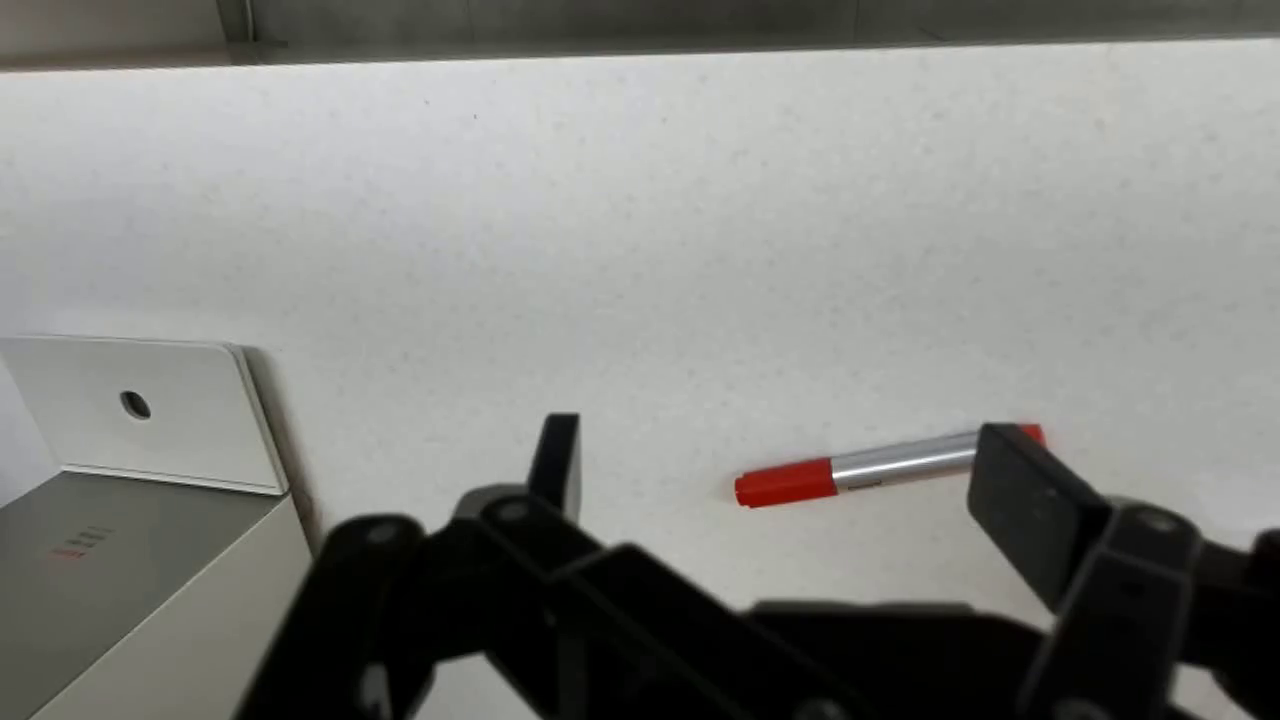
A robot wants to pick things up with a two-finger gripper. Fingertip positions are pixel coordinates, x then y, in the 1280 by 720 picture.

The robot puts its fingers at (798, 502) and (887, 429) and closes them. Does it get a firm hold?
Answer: No

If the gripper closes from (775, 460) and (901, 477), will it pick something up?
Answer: No

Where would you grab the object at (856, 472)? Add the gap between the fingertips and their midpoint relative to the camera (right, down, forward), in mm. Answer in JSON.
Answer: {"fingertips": [[833, 433], [852, 499]], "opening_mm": 38, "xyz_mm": [96, 50, 354]}

